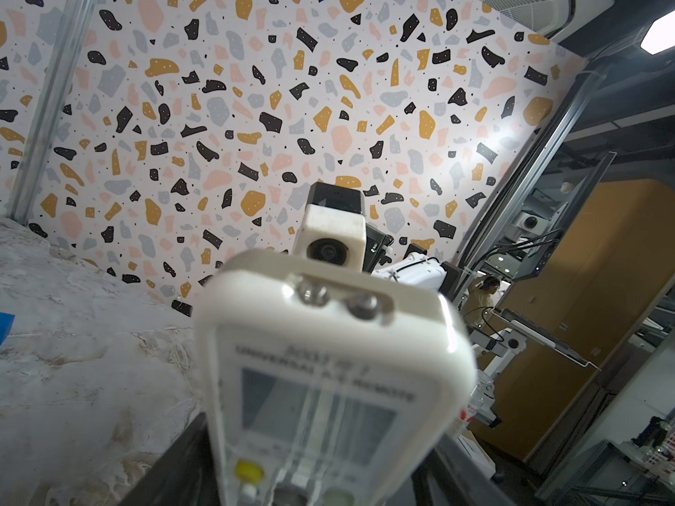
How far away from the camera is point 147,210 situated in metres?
0.67

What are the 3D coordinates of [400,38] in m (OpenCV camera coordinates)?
(0.144, -0.469, 0.708)

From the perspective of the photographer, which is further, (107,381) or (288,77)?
(288,77)

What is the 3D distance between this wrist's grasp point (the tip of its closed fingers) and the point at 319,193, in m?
0.10

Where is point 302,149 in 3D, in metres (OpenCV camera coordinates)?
(-0.091, -0.237, 0.709)

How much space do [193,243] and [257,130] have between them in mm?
309

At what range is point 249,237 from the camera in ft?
2.34

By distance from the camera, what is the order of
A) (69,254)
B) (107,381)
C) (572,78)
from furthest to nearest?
1. (572,78)
2. (69,254)
3. (107,381)

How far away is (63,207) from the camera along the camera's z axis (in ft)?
2.11

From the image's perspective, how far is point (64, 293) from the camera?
485 millimetres

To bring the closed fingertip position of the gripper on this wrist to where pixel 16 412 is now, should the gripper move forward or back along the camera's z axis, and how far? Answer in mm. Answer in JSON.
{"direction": "forward", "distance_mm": 197}

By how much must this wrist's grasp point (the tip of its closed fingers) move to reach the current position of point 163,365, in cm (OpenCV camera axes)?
(-30.6, 13.5, 38.4)

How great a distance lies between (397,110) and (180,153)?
0.54m

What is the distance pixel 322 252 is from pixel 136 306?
0.61 m

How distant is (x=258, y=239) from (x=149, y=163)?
12.36 inches

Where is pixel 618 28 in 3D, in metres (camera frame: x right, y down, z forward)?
(0.562, -0.424, 0.660)

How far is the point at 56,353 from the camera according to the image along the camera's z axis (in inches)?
14.82

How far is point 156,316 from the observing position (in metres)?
0.58

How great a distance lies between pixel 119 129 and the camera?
25.16 inches

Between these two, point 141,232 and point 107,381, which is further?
point 141,232

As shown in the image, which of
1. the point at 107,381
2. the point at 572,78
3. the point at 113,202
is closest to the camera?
the point at 107,381

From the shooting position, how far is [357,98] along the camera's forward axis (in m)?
0.71

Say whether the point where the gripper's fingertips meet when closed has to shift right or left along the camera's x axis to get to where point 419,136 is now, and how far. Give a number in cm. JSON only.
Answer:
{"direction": "right", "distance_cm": 20.8}

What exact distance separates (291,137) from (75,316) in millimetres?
562

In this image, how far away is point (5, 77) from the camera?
510 mm

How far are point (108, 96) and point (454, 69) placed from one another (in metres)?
0.81
